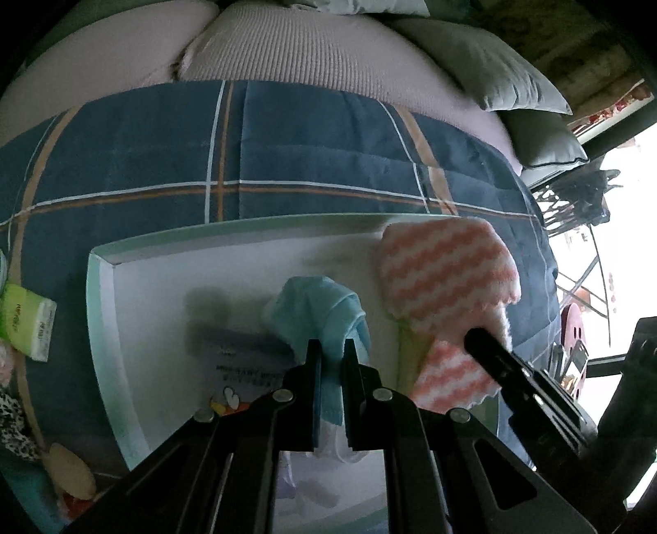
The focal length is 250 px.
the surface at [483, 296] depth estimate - 13.2 centimeters.
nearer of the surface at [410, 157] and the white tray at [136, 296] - The white tray at [136, 296].
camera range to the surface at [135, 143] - 14.2 centimeters.
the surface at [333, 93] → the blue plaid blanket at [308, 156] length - 12.2 centimeters.
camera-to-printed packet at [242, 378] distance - 14.2 centimeters.
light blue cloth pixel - [316, 308]
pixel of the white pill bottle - Not found.
